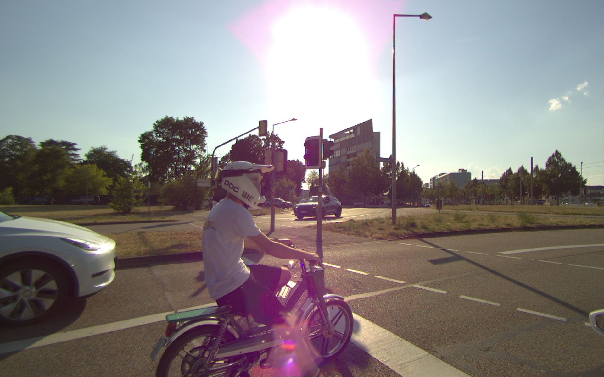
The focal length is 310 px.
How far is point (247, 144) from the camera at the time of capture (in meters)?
67.9

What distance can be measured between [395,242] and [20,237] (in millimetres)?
8314

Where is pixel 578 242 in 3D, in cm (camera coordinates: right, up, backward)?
(847, -155, -959)

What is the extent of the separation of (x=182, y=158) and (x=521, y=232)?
74563mm

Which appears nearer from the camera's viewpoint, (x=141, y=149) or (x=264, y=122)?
(x=264, y=122)

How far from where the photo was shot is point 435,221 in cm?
1359

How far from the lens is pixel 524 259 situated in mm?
7030

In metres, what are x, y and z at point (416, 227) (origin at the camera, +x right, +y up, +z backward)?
(4.25, -1.33, -11.69)

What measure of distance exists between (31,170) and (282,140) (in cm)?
5385

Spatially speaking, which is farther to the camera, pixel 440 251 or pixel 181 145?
pixel 181 145

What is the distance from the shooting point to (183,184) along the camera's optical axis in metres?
31.5

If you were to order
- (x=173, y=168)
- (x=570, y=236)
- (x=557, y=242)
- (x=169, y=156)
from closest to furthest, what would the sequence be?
(x=557, y=242) → (x=570, y=236) → (x=169, y=156) → (x=173, y=168)

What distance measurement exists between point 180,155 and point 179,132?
667cm

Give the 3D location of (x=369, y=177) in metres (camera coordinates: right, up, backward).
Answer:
(14.59, 2.92, -69.10)

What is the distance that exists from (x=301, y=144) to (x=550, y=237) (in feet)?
30.0

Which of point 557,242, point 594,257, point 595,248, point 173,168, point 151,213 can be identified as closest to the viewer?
point 594,257

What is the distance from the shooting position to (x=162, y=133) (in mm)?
69335

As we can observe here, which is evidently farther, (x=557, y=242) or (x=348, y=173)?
(x=348, y=173)

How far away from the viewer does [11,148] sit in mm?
72202

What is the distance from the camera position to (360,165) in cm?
7488

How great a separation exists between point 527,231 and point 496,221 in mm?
1685

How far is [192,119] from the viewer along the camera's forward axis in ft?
237

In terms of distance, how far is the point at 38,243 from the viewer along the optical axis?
3397 millimetres
